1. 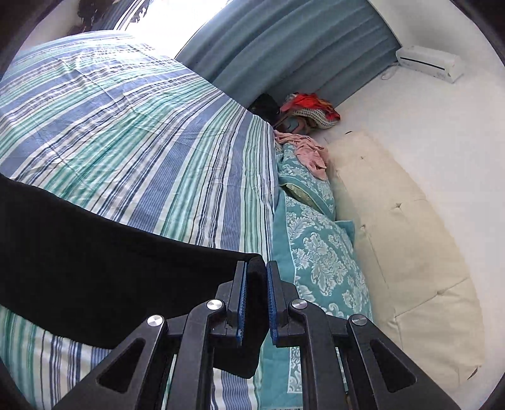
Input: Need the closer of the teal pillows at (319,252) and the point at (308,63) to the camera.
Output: the teal pillows at (319,252)
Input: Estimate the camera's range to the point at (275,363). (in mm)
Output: 294 millimeters
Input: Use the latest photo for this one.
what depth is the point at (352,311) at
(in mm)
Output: 397 millimeters
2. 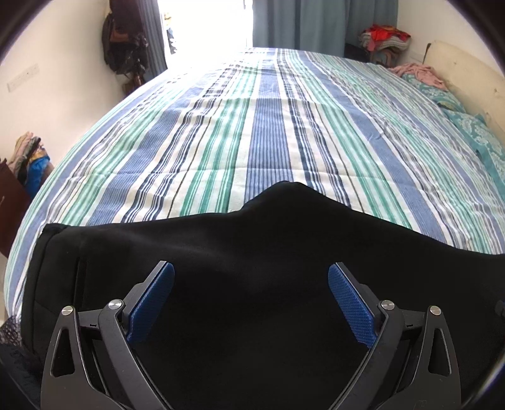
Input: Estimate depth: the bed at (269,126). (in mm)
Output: 295 millimeters
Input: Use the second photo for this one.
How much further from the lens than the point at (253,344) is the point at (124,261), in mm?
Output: 22 millimeters
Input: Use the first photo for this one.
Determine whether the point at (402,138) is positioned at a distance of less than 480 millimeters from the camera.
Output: no
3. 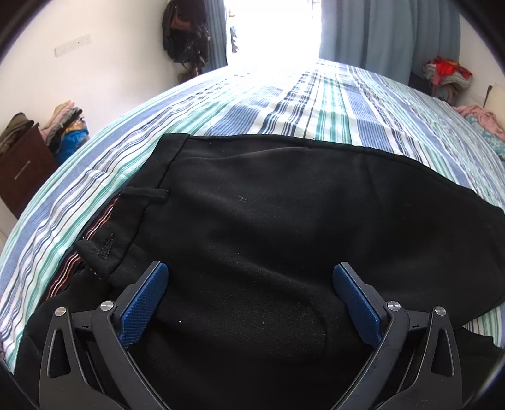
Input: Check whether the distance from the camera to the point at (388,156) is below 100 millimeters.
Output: no
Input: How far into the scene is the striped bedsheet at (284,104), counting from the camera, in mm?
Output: 254 millimeters
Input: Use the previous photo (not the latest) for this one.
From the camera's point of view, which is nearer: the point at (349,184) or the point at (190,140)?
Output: the point at (349,184)
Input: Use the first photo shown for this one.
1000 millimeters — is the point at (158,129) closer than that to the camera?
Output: yes
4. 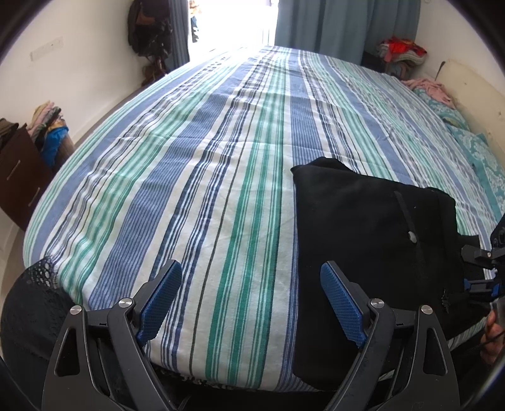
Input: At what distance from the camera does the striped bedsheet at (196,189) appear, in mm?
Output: 237 millimeters
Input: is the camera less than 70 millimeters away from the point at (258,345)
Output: no
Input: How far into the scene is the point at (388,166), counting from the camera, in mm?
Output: 295 millimeters
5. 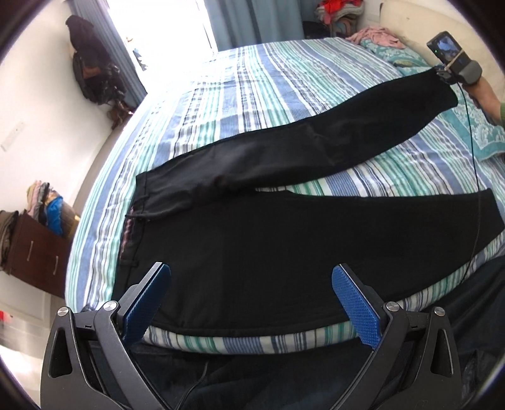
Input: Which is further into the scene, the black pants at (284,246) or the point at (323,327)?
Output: the black pants at (284,246)
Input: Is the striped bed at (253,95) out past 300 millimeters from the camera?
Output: yes
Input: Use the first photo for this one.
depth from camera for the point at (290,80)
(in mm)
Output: 1661 millimeters
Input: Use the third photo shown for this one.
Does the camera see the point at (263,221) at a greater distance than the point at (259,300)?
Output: yes
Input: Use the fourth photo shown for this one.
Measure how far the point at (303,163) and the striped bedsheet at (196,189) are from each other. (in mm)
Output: 156 millimeters
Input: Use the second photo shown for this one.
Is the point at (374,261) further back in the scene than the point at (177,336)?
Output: yes
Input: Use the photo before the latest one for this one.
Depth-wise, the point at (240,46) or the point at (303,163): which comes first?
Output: the point at (303,163)
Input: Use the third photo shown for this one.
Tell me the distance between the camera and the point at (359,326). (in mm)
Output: 67 millimeters
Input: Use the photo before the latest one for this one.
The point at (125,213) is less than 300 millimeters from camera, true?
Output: yes
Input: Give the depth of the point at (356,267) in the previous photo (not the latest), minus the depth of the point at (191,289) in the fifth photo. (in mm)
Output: -142 millimeters
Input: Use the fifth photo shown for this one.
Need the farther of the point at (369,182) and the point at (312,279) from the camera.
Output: the point at (369,182)
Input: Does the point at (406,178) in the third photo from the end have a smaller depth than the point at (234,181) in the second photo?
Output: yes
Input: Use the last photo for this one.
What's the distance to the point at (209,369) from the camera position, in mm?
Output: 223 millimeters
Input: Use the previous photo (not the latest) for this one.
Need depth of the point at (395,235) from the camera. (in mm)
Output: 120 millimeters
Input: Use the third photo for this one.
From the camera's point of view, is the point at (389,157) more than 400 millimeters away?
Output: no
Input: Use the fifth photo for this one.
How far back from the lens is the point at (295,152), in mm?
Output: 370 millimeters
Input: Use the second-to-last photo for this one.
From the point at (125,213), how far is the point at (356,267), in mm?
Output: 254 millimeters
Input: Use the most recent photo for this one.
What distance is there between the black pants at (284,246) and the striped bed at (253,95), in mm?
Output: 542 millimeters
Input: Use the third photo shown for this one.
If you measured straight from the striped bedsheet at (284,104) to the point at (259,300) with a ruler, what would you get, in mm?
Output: 262 millimeters
